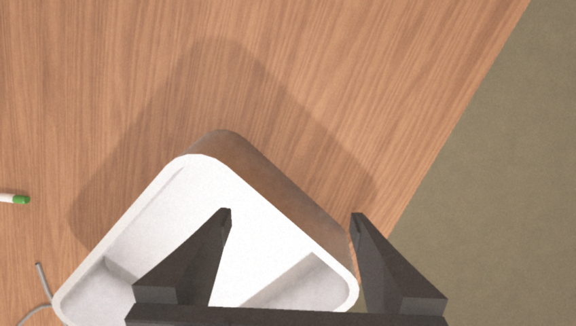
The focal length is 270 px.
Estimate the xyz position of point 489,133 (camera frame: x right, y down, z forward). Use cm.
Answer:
(64.4, -9.5, 86.0)

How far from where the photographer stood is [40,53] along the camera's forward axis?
0.229 m

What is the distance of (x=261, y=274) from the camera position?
306 mm

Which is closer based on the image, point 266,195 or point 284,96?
point 266,195

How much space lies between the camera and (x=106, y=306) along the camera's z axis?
0.291 meters

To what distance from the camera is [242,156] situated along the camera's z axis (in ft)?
0.710

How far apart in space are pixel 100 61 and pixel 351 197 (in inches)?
10.05

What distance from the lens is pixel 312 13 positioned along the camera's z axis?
206 millimetres

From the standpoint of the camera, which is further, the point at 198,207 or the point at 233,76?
the point at 198,207

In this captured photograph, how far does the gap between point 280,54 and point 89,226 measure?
0.278 meters

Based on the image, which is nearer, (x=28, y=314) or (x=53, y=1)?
(x=53, y=1)

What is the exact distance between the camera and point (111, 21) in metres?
0.216

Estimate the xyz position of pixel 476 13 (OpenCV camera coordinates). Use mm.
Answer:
(140, -111, 199)

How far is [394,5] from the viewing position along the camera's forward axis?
7.90 inches

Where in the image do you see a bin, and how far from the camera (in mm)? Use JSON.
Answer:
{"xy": [250, 249], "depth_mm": 293}

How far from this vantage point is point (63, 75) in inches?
9.25

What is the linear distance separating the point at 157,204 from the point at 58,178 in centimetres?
10.5

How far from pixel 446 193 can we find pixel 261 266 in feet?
2.873
